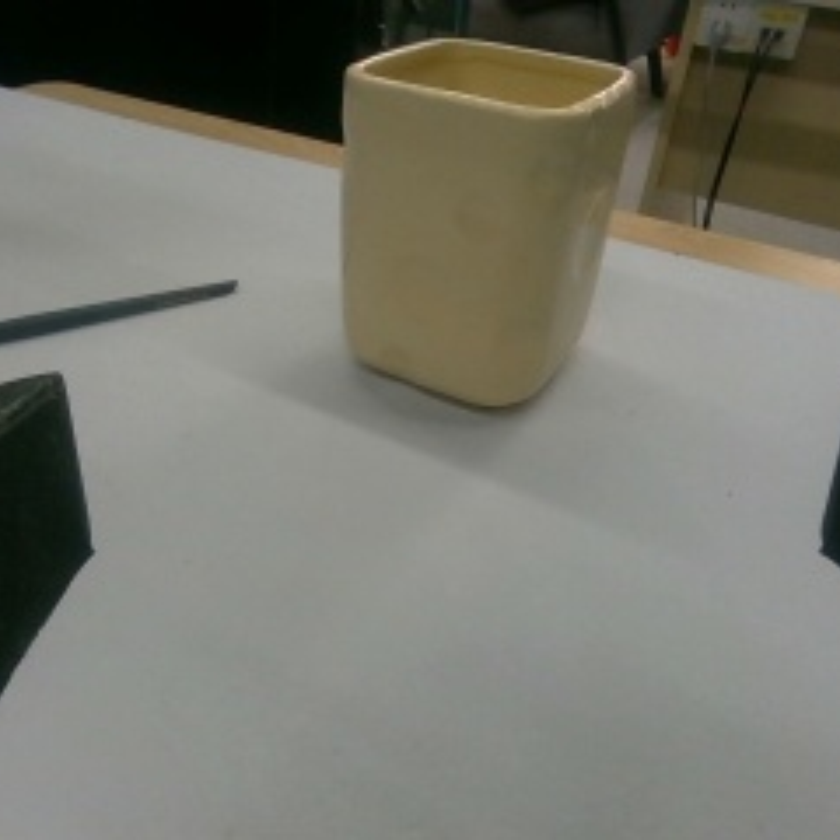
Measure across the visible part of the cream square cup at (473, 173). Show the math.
True size ≈ 13.2 cm
Endpoints: (431, 388), (499, 48)
Apparent size = √((499 − 431)² + (388 − 48)²) = 347 px
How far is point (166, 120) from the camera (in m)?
0.618
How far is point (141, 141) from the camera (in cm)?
52.1
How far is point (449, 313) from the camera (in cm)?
26.2
